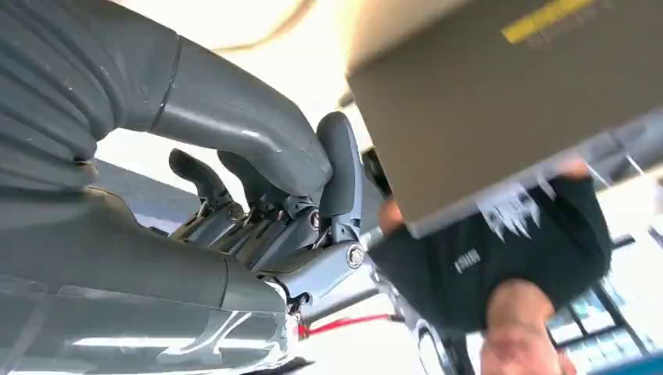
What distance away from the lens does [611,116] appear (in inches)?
7.92

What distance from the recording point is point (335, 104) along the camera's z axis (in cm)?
46.0

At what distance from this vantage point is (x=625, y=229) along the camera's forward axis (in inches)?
93.63
